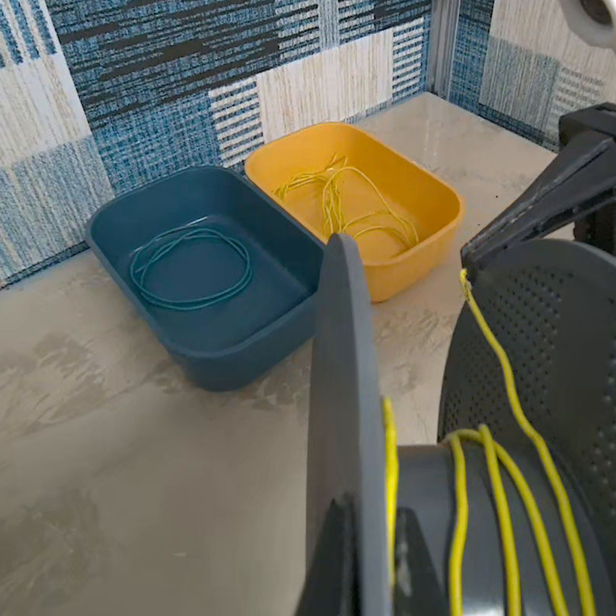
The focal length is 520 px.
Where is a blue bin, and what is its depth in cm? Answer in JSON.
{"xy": [217, 205], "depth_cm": 59.9}
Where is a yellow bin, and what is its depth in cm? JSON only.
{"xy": [422, 198], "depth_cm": 61.2}
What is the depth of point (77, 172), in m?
0.569
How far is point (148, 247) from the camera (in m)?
0.567
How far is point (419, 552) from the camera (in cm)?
7.9
